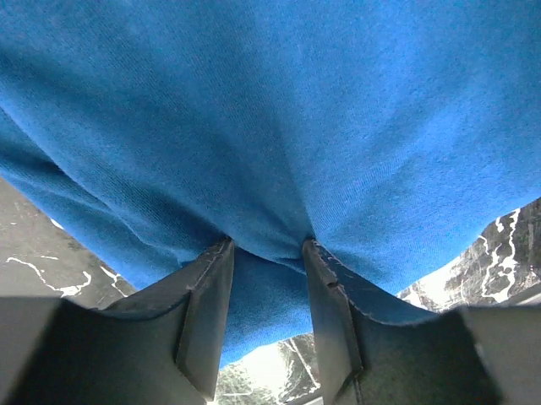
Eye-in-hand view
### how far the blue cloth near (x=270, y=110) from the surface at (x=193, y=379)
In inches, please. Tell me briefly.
About 3.4 inches apart.

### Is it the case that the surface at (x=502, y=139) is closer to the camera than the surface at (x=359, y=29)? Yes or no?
No.

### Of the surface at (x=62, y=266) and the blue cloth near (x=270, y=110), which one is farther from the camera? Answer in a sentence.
The surface at (x=62, y=266) is the farther one.

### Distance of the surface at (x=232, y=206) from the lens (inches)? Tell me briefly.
5.2 inches or so.

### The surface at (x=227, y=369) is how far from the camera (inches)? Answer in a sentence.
I'd estimate 7.7 inches.

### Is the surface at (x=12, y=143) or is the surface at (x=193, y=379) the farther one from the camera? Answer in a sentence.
The surface at (x=12, y=143) is more distant.

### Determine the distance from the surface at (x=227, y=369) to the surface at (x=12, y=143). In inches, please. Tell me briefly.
Around 6.3 inches, point to point.

